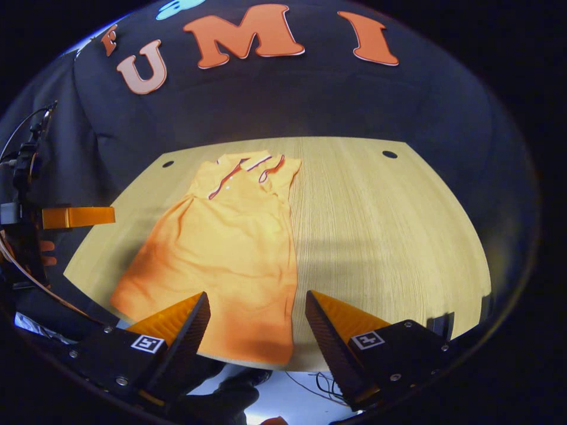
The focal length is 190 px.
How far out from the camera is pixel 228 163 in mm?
552

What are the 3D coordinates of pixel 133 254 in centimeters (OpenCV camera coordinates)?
(-32.6, 10.5, 31.3)

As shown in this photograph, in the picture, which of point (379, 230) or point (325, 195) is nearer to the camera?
point (379, 230)

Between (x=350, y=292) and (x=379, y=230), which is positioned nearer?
(x=350, y=292)

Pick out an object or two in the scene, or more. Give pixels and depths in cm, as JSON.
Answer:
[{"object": "wooden table", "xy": [381, 224], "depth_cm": 32.3}, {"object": "shirt", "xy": [222, 248], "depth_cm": 31.3}]

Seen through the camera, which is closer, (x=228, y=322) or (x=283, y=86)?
(x=228, y=322)

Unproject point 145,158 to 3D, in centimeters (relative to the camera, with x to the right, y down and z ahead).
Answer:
(-64.4, -30.6, 69.7)

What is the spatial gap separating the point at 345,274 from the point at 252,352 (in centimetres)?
17.9

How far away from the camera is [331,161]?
0.516m

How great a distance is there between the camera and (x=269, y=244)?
1.027ft

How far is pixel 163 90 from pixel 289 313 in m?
0.869

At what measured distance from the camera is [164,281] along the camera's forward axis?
0.256 meters

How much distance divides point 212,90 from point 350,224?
0.649 meters

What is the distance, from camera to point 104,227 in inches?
15.65

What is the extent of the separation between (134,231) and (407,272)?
23.29 inches

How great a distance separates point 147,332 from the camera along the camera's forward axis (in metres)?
0.064

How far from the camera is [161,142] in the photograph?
0.696m

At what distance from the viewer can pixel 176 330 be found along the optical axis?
7.5cm
